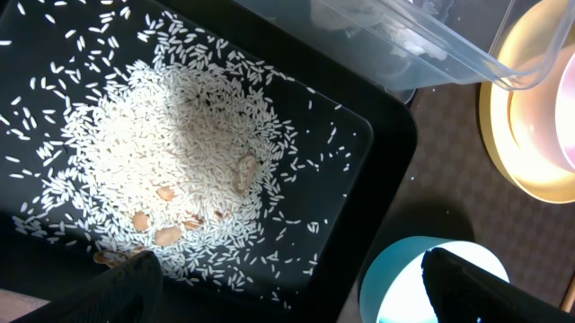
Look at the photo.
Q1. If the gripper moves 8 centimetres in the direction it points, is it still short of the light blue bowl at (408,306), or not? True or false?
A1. True

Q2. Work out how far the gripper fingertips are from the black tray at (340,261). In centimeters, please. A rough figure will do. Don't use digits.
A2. Thirteen centimetres

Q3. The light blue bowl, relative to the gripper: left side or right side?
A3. Right

